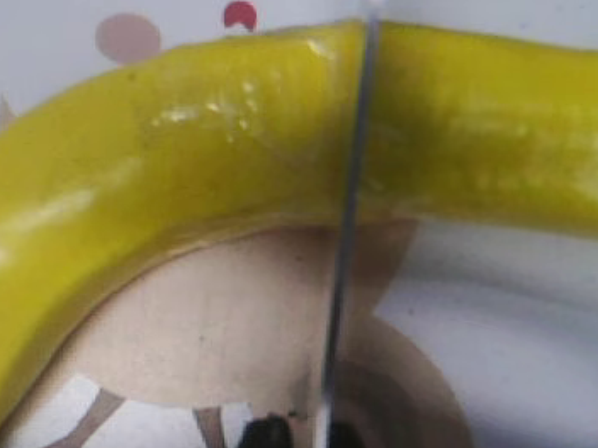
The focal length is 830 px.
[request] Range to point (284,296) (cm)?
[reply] 15.9 cm
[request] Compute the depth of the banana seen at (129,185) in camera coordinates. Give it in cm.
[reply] 12.8 cm
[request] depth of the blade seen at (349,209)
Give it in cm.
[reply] 13.4 cm
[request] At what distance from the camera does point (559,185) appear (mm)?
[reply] 132 mm
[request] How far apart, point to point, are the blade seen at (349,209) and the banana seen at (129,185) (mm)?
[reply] 35 mm
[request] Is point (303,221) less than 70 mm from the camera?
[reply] No
